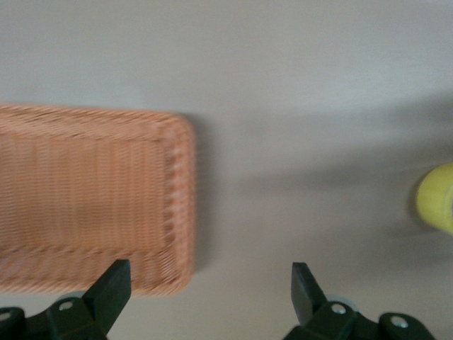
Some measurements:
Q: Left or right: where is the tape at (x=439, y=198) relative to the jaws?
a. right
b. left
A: a
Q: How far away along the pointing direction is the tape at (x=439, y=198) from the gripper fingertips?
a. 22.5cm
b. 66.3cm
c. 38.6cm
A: a
